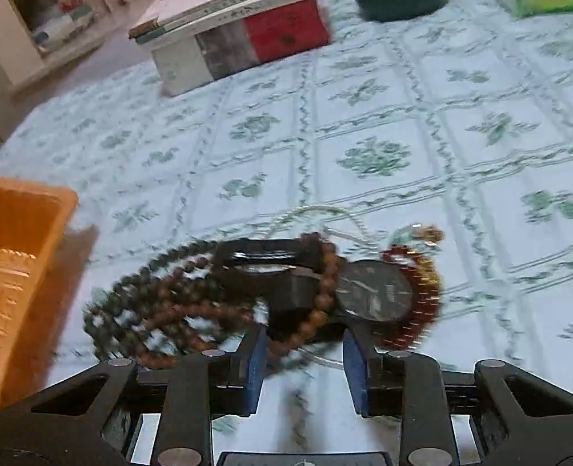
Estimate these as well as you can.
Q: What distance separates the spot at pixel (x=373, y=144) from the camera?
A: 30.4 cm
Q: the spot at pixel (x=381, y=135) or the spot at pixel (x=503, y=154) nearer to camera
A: the spot at pixel (x=503, y=154)
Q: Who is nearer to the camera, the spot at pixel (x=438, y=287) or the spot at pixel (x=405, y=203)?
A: the spot at pixel (x=438, y=287)
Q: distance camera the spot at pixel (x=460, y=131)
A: 28.1 cm
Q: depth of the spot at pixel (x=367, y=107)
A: 33.9 cm
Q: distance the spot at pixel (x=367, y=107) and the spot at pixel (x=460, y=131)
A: 8.7 cm
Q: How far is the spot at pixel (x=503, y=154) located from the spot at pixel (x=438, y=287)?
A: 11.3 cm
